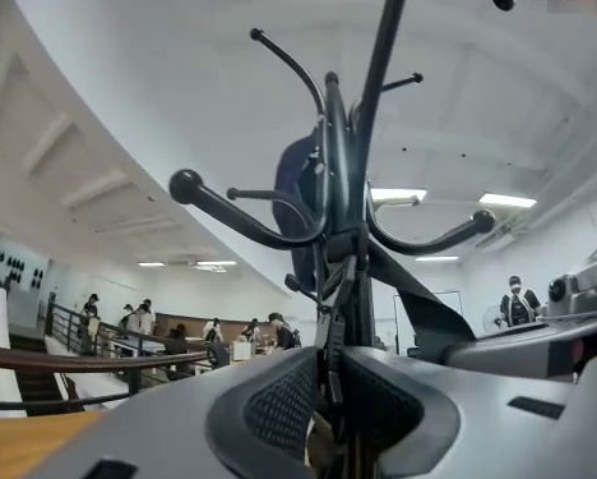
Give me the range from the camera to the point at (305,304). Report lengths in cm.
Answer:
Estimated at 480.0 cm.
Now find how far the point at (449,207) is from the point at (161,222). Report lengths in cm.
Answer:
Best guess: 580.4 cm.
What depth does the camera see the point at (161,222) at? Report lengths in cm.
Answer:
It's about 375.5 cm away.
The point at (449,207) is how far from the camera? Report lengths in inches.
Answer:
Estimated at 117.1 in.
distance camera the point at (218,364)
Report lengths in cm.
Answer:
I'd say 127.2 cm.
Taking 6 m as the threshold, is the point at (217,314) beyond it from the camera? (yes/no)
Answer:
no
